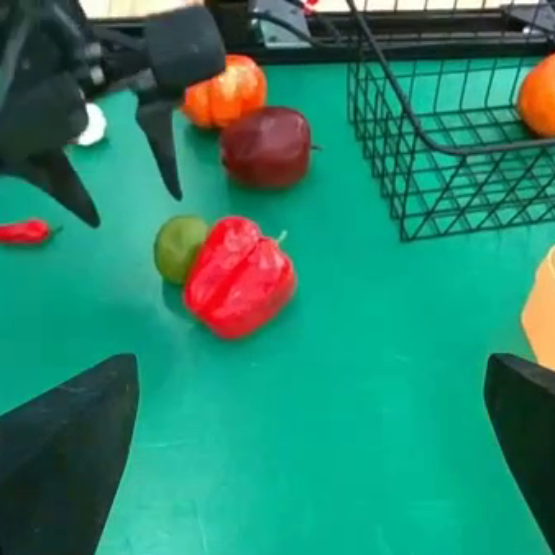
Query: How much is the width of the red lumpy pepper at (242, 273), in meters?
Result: 0.072 m.
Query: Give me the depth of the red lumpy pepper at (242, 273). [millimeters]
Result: 352 mm.
